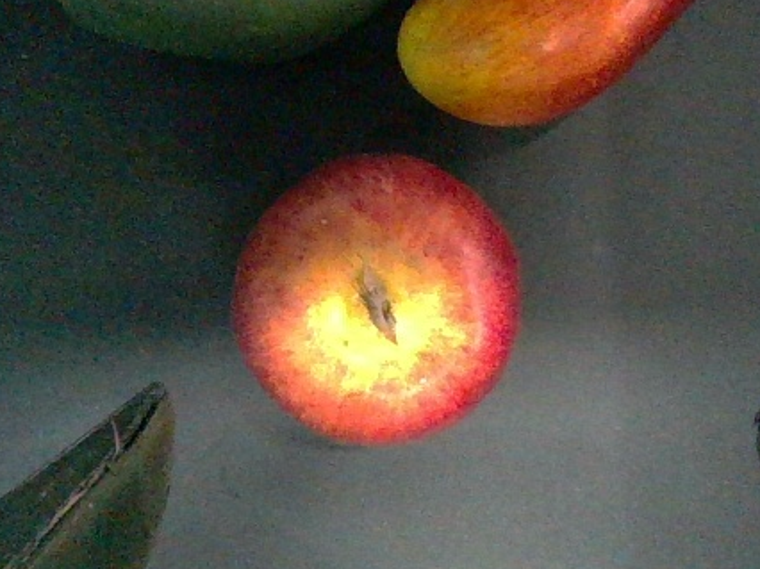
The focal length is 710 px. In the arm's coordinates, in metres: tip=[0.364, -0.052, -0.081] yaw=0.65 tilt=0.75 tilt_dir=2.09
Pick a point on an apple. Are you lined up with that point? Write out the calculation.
Apple: pixel (377, 300)
Spot straight below the gripper: (403, 411)
Offset right in the image ~ -0.007 m
Offset up in the image ~ 0.025 m
Image right, in the arm's axes = (cos(yaw), sin(yaw)) = (cos(0.65), sin(0.65)) = (0.796, 0.605)
Image up, in the arm's axes = (-sin(yaw), cos(yaw)) = (-0.605, 0.796)
Move = offset right * image right + offset up * image up = -0.007 * (0.796, 0.605) + 0.025 * (-0.605, 0.796) = (-0.021, 0.016) m
Target = tip + move = (0.364, -0.052) + (-0.021, 0.016) = (0.343, -0.036) m
Length of the move = sqrt((-0.021)**2 + 0.016**2) = 0.026 m
Lined up (within 0.02 m)? 0.026 >= 0.02, so no
